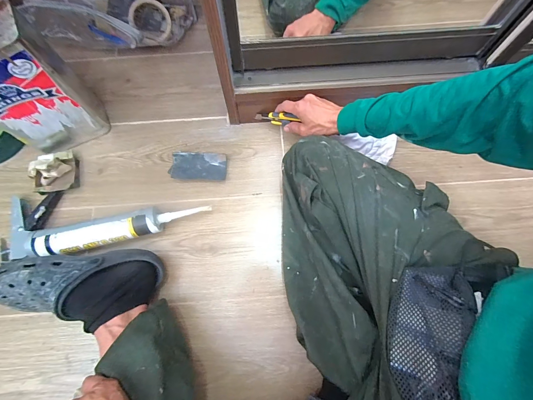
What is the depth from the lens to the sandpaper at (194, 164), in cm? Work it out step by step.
Opposite edges: (170, 167), (227, 169)
Actual size across the line of sight ~ 12.2 cm
Size in the image = sqrt((227 - 170)**2 + (169 - 167)**2) = 57 px
Focal length ~ 260 px
Depth = focal length * actual size / size in the image = 260 * 12.2 / 57 = 55.6 cm
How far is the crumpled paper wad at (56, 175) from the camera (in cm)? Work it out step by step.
Opposite edges: (27, 172), (79, 172)
Actual size across the line of sight ~ 10.8 cm
Size in the image = 79 - 27 = 52 px
Depth = focal length * actual size / size in the image = 260 * 10.8 / 52 = 54.0 cm
